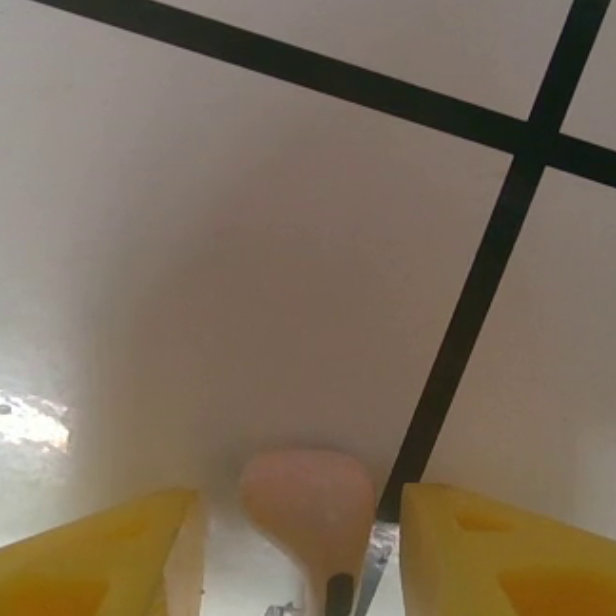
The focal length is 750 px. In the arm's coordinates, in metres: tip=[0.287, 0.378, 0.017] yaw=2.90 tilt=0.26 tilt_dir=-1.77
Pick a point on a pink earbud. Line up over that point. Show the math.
Pink earbud: at (308, 514)
Going straight down, the gripper lands at: (301, 524)
Gap right in the image ~ 0.001 m
Gap up in the image ~ 0.002 m
Image right, in the arm's axes = (cos(yaw), sin(yaw)) = (cos(2.90), sin(2.90)) = (-0.971, 0.239)
Image up, in the arm's axes = (-sin(yaw), cos(yaw)) = (-0.239, -0.971)
Move = gap right * image right + gap up * image up = 0.001 * (-0.971, 0.239) + 0.002 * (-0.239, -0.971) = (-0.001, -0.002) m
New position = tip + move = (0.287, 0.378) + (-0.001, -0.002) = (0.286, 0.376) m
Length of the move = sqrt((-0.001)**2 + (-0.002)**2) = 0.002 m
Lined up to begin with (within 0.02 m)? 0.002 < 0.02, so yes
